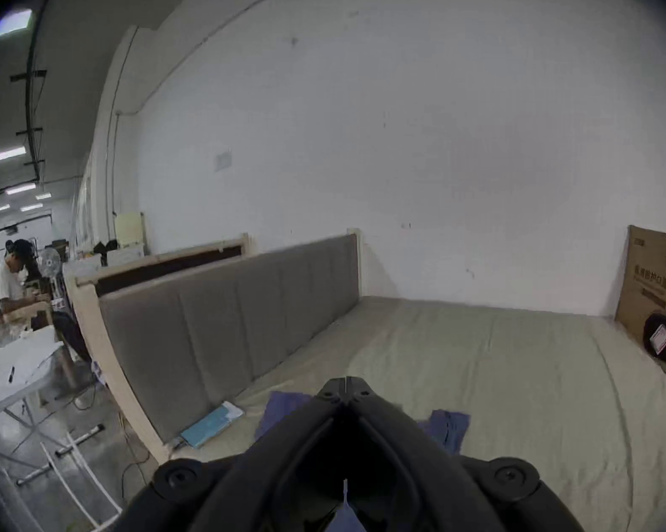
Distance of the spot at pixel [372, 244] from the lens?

127.1cm

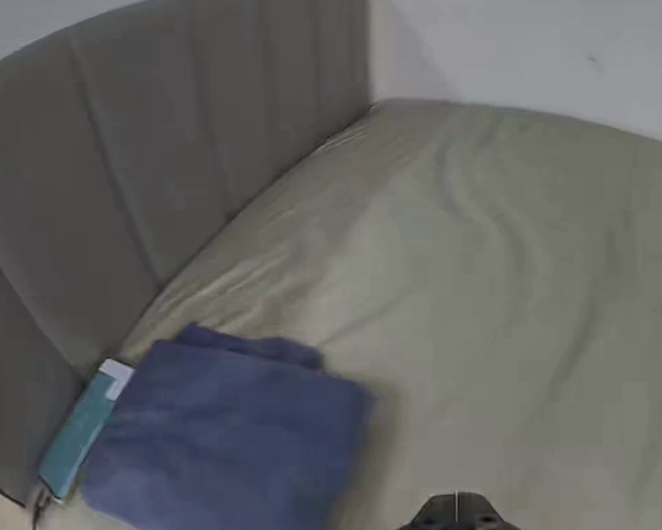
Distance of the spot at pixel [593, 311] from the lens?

31.2cm

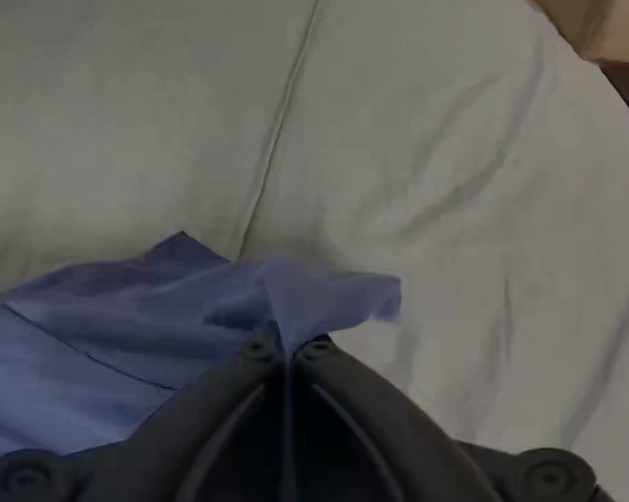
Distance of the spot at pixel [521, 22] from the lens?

40.9cm

